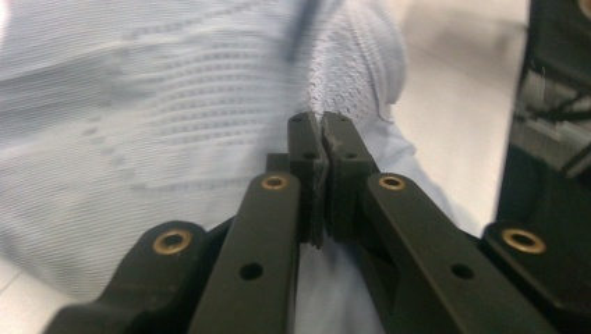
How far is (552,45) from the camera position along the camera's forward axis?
63.3cm

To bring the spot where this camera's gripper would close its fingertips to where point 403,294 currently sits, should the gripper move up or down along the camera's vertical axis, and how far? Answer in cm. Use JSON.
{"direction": "down", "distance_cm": 3.1}

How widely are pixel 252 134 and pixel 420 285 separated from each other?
0.10 meters

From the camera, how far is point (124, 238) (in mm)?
122

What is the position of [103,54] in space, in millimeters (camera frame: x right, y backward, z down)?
(-95, -149, -56)

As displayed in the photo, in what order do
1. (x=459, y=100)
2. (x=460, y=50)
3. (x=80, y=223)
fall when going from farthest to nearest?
(x=460, y=50)
(x=459, y=100)
(x=80, y=223)

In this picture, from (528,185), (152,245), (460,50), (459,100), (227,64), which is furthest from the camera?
(528,185)

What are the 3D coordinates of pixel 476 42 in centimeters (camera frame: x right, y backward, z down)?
(16.4, -27.3, -11.4)

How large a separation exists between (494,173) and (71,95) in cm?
25.8

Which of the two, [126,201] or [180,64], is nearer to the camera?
[126,201]

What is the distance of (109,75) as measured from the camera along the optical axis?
0.15 metres

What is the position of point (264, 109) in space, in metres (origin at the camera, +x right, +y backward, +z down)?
(-0.014, -0.139, -0.027)

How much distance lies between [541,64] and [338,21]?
713 mm

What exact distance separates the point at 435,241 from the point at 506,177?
0.969ft

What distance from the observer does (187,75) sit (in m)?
0.14

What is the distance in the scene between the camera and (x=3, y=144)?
13.9cm

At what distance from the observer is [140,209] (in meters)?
0.13

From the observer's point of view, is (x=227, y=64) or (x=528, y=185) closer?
(x=227, y=64)

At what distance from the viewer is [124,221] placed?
0.408ft

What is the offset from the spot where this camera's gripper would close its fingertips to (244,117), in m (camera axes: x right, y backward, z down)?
(-0.028, -0.031, -0.018)

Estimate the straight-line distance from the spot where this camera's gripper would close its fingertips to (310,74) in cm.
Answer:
3.8

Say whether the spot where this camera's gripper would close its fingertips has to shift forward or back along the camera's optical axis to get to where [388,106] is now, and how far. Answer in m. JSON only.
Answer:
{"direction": "forward", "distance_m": 0.037}

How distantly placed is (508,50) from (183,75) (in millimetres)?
287

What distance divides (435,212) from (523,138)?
1373mm

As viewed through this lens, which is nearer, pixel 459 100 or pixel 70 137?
pixel 70 137

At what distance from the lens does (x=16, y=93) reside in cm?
14.2

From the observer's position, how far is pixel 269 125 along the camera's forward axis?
138 millimetres
